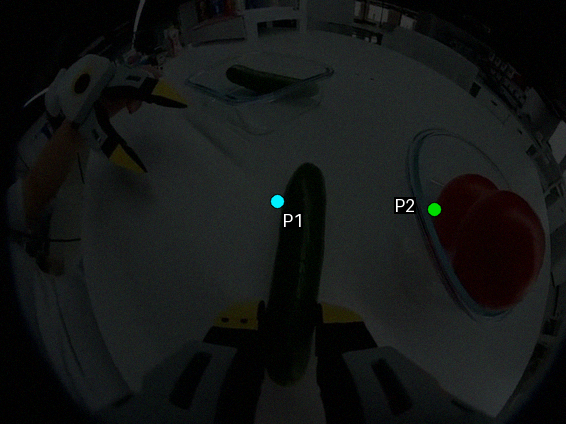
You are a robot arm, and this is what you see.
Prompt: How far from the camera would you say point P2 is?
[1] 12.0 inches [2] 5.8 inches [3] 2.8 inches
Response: [2]

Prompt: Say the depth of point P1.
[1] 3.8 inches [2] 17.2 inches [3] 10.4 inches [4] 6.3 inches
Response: [4]

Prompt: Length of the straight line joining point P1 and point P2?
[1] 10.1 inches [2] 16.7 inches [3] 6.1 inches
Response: [3]

